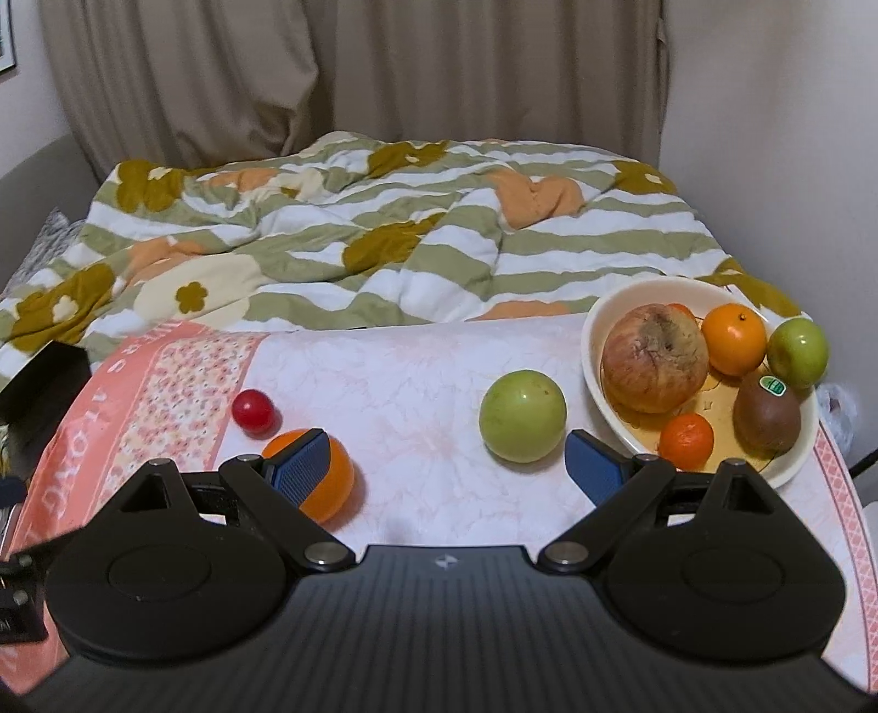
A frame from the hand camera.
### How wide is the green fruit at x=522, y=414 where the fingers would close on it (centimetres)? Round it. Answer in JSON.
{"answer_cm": 5}

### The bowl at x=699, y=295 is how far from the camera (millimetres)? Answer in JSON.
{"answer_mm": 305}

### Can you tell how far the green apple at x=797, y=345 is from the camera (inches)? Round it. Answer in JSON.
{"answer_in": 8}

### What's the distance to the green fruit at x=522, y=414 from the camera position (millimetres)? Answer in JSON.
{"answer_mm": 220}

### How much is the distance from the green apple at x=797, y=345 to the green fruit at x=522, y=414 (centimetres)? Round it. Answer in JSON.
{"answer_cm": 21}

